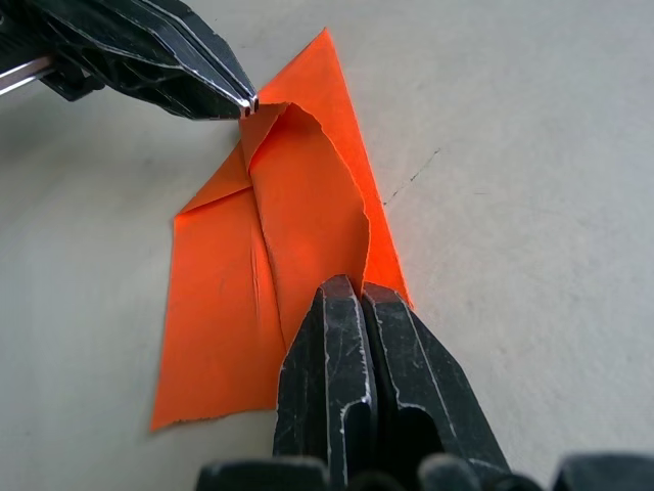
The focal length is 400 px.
Query: Estimate the distance from the camera to point (330, 171). In inches, please. Roughly is fine.
Result: Depth: 5 inches.
Query: Depth of point (107, 450) from the viewer? In inches, please. Roughly is fine.
Result: The camera is 4 inches from point (107, 450).
Query: Say the depth of point (24, 49). In inches, please. Roughly is fine.
Result: That's 5 inches.
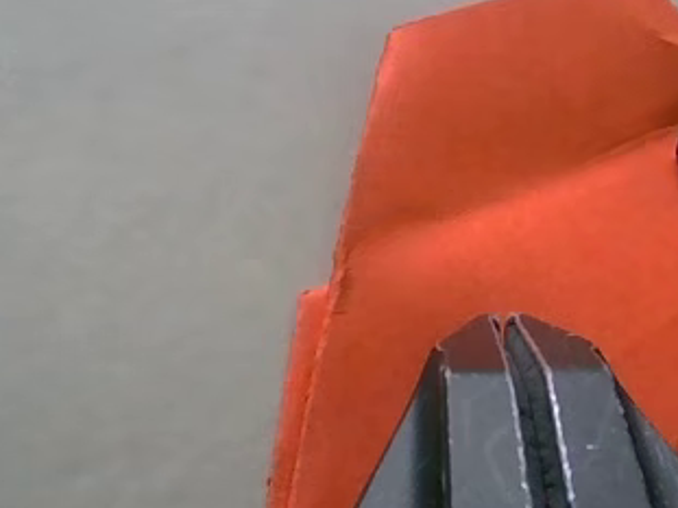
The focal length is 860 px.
Query: Estimate the distance from the camera to point (506, 234). In inches, please. Roughly is fine.
Result: Depth: 5 inches.
Query: Depth of point (602, 118) from the viewer? In inches, please. Roughly is fine.
Result: The camera is 5 inches from point (602, 118).
Query: Say the depth of point (330, 456). In inches, please. Roughly is fine.
Result: That's 4 inches.
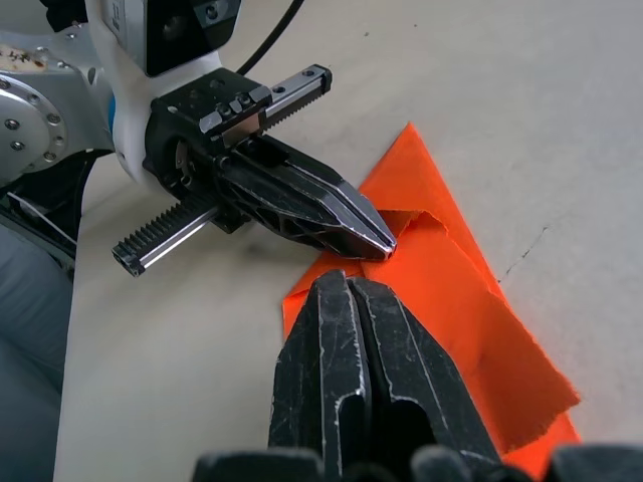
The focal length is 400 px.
Query: Estimate the distance from the camera to point (571, 373). In inches, please. Roughly is fine.
Result: Depth: 4 inches.
Query: Depth of point (219, 136) from the viewer? In inches, please. Roughly is fine.
Result: The camera is 6 inches from point (219, 136).
Query: Say the depth of point (512, 251). In inches, please. Roughly is fine.
Result: That's 5 inches.
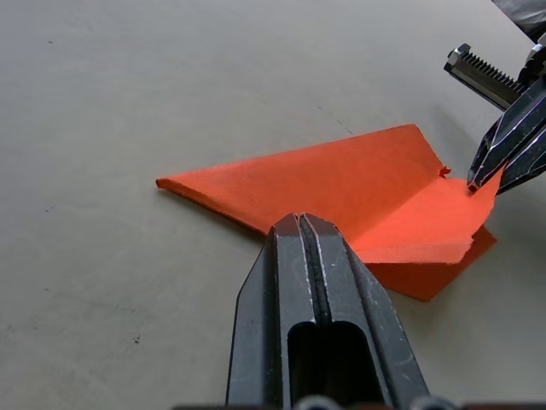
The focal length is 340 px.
Query: Estimate the distance from the camera to point (280, 49). In inches, please. Roughly is fine.
Result: Depth: 6 inches.
Query: Depth of point (232, 156) from the viewer? In inches, please. Roughly is fine.
Result: The camera is 5 inches from point (232, 156).
Query: Say the depth of point (292, 249). In inches, please. Roughly is fine.
Result: That's 3 inches.
